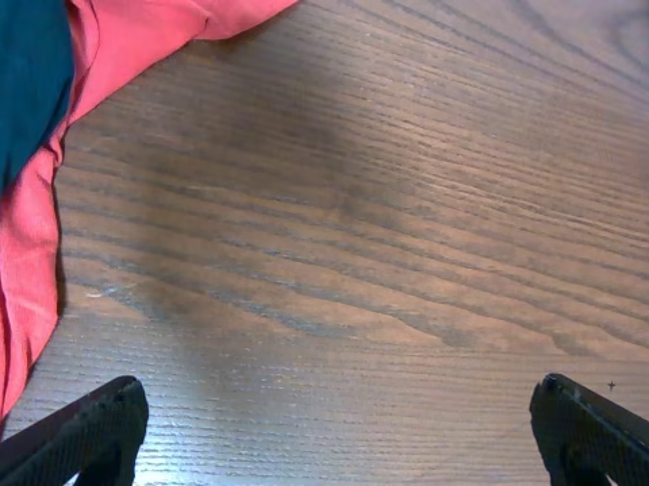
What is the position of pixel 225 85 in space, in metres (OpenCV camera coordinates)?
(-0.053, -0.085, 0.239)

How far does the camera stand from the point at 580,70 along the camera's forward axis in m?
0.312

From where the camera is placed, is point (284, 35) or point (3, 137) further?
point (284, 35)

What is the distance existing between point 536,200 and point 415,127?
0.096 meters

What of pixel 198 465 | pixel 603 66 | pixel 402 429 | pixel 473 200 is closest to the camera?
pixel 198 465

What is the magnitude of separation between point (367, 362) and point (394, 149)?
4.91 inches

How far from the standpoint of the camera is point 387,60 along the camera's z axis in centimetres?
26.9

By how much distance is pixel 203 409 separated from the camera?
213 mm

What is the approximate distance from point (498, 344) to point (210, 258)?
0.575 feet

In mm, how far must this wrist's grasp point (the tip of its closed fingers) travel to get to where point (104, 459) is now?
46

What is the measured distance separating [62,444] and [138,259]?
0.507 feet

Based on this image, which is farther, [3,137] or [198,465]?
[198,465]

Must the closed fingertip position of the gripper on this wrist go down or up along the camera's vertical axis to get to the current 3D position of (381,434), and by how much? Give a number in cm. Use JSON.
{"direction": "down", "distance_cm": 6.9}

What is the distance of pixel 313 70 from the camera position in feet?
0.833

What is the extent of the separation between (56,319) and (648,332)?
1.174 ft

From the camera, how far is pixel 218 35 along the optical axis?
0.768ft

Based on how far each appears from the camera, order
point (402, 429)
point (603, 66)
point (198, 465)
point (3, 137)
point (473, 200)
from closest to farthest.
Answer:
point (3, 137) < point (198, 465) < point (402, 429) < point (473, 200) < point (603, 66)

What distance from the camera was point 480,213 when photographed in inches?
10.68

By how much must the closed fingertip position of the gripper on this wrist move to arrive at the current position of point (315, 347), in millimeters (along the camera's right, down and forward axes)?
(-7, 21, 137)

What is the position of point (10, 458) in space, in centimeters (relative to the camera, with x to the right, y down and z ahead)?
(-4.3, 3.0, 6.2)

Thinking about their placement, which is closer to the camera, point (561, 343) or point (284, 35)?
point (284, 35)

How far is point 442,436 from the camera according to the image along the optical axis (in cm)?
24.4

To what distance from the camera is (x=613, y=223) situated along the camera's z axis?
0.984ft

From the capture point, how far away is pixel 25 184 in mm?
195

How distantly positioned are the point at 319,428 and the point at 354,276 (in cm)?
8.2

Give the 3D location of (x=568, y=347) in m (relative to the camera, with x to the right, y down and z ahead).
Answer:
(0.157, 0.067, 0.275)

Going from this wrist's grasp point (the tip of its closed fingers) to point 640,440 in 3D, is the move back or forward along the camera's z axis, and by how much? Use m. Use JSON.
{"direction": "back", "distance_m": 0.033}
